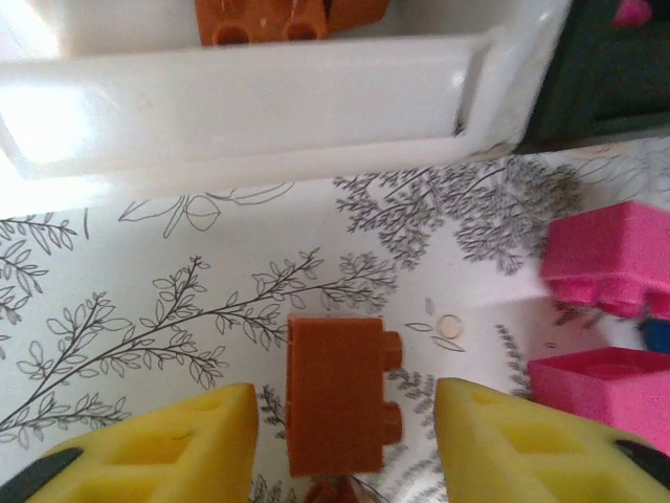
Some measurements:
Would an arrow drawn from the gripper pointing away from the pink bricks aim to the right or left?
left
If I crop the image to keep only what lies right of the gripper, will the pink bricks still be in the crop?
yes
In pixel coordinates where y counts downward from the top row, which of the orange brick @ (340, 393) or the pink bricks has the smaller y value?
the pink bricks
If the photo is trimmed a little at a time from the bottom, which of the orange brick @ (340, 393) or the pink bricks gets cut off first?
the orange brick
